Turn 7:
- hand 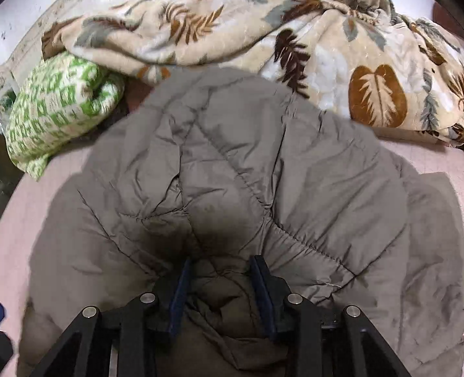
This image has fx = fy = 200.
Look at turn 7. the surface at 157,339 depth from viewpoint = 0.054 meters
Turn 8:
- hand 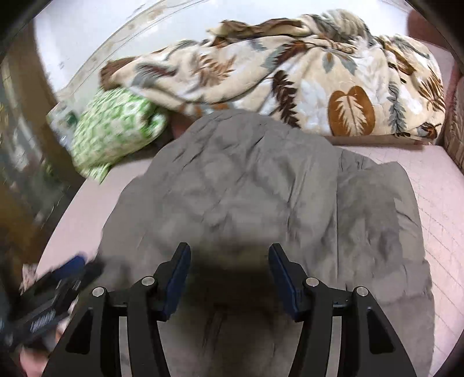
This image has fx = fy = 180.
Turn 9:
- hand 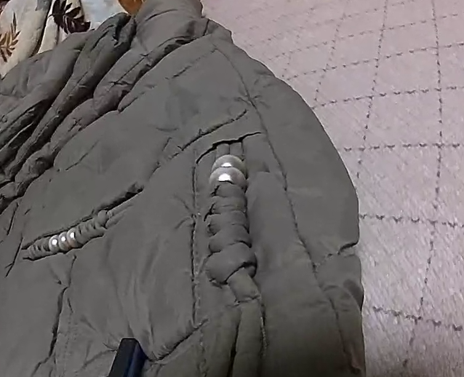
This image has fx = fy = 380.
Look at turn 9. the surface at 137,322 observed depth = 0.113 meters
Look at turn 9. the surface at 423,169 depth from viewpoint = 0.128 meters
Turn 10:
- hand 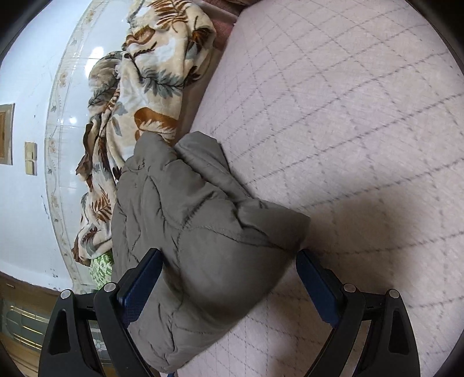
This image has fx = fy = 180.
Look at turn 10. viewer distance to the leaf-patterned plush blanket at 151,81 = 0.289 meters
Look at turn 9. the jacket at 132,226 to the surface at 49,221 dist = 0.111 meters
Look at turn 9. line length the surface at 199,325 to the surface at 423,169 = 0.097 meters
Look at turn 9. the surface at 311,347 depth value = 0.075 meters
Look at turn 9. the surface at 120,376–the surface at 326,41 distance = 0.228 meters
